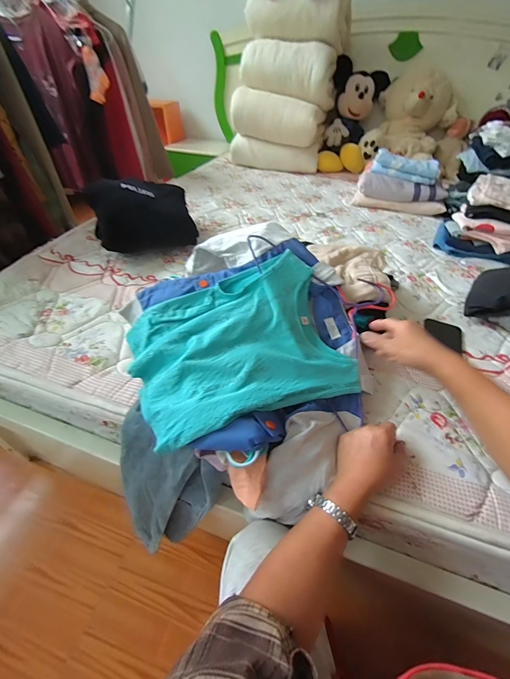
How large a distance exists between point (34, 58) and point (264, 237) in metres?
1.20

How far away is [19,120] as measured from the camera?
90.9 cm

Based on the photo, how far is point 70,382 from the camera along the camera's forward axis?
0.52 metres

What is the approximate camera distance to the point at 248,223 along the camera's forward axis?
1072 mm

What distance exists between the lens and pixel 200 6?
5.587ft

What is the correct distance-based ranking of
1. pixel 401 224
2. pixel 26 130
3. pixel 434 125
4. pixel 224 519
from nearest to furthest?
pixel 224 519 < pixel 26 130 < pixel 401 224 < pixel 434 125

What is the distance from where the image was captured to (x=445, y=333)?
2.215ft

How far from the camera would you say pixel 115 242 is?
76.3 cm

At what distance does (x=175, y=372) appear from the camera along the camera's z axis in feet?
1.44

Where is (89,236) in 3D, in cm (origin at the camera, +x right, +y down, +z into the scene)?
(-50.0, -31.1, 88.1)

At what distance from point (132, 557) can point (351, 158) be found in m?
1.92

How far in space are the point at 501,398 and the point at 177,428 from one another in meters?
0.41

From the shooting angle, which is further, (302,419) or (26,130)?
(26,130)

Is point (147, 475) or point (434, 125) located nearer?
point (147, 475)

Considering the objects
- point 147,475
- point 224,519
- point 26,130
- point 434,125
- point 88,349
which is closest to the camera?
point 147,475

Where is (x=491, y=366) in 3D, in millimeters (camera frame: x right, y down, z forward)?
(499, 56, 616)

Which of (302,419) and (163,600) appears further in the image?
(163,600)

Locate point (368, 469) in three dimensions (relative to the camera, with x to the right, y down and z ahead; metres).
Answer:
(0.155, 0.178, 0.399)

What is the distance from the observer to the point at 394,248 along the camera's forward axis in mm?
989

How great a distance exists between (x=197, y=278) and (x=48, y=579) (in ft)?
2.17

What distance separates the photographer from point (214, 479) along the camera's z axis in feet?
1.49

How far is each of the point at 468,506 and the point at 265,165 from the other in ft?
5.43

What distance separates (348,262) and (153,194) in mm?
602
